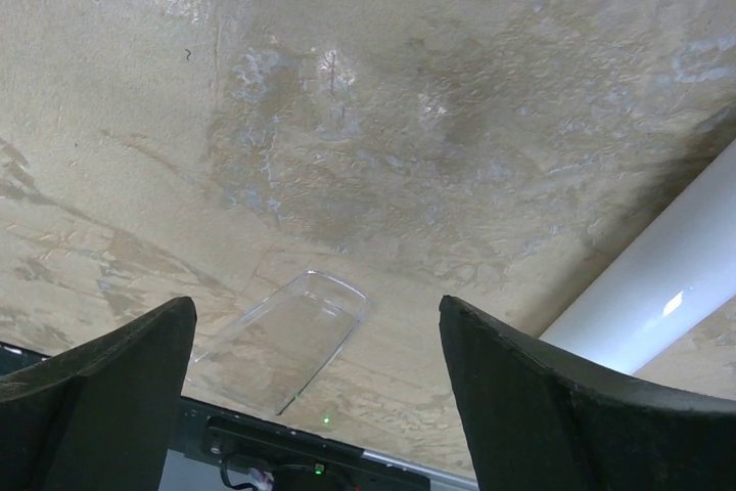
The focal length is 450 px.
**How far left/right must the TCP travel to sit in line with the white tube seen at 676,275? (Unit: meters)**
Right: 0.122m.

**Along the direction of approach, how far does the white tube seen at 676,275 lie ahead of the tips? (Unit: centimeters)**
1.2cm.

